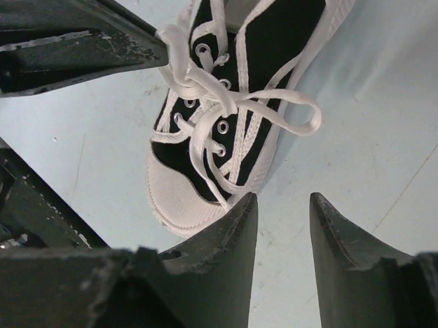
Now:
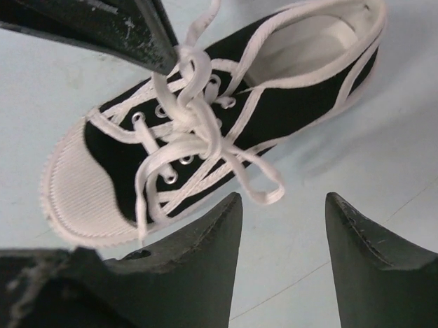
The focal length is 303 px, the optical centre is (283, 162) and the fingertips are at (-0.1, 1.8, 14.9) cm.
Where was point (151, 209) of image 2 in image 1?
[222, 184]
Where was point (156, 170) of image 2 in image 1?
[207, 150]
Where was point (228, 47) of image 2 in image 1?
[202, 13]
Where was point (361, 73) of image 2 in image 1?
out of view
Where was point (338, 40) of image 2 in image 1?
out of view
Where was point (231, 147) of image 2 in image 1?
[247, 96]
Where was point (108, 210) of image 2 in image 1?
[195, 200]
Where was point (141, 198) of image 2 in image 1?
[207, 179]
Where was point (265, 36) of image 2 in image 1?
out of view
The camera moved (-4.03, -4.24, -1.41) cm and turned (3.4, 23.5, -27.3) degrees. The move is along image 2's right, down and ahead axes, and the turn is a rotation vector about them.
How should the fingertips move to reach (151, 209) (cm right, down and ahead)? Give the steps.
Same point in image 1: (222, 184)
Lens distortion: small
Corrected for the turn = (222, 184) rotated by (-3.4, -23.5, 27.3) degrees = (68, 138)
Disparity in x = 68 - 151 = -83 px
Pixels from centre = 68 - 283 = -215 px
Depth = (focal length × move right - pixels from centre × move ahead) / disparity = (303 × (-4.03) - (-215) × (-1.41)) / (-83) = (-1221.09 - 303.15) / (-83) = -1524.24 / (-83) = 18.4 cm
Right of the camera = (x - centre x) × depth / focal length = (151 - 283) × 18.4 / 303 = -8.0 cm
Down from the camera = (y - centre y) × depth / focal length = (209 - 162) × 18.4 / 303 = 2.9 cm
From the fingertips = (right, down, depth) - fingertips = (-8.0, 2.9, 18.4) - (-0.1, 1.8, 14.9) = (-7.9, 1.1, 3.5) cm
Would closing now pinch that exact spot? no
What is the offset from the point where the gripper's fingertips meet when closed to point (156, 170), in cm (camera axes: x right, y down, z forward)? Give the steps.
Same point in image 1: (207, 150)
Lens distortion: small
Corrected for the turn = (207, 150) rotated by (-3.4, -23.5, 27.3) degrees = (70, 93)
Disparity in x = 70 - 156 = -86 px
Pixels from centre = 70 - 283 = -213 px
Depth = (focal length × move right - pixels from centre × move ahead) / disparity = (303 × (-4.03) - (-213) × (-1.41)) / (-86) = (-1221.09 - 300.33) / (-86) = -1521.42 / (-86) = 17.7 cm
Right of the camera = (x - centre x) × depth / focal length = (156 - 283) × 17.7 / 303 = -7.4 cm
Down from the camera = (y - centre y) × depth / focal length = (170 - 162) × 17.7 / 303 = 0.5 cm
From the fingertips = (right, down, depth) - fingertips = (-7.4, 0.5, 17.7) - (-0.1, 1.8, 14.9) = (-7.3, -1.3, 2.8) cm
Would closing now pinch that exact spot? no
